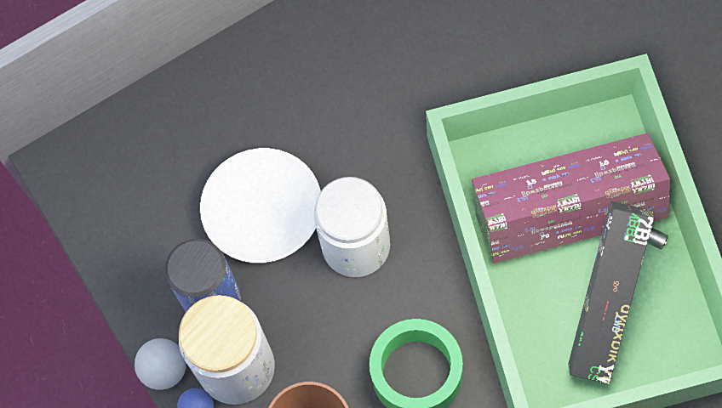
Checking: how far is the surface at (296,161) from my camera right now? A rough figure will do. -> 1.7 m
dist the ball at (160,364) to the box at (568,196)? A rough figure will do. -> 0.5 m
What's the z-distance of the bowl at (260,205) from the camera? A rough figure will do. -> 1.7 m
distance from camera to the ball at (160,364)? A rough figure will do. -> 1.6 m
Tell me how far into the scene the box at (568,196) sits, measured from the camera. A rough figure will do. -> 1.6 m
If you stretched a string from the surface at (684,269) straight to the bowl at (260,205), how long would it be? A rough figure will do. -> 0.5 m
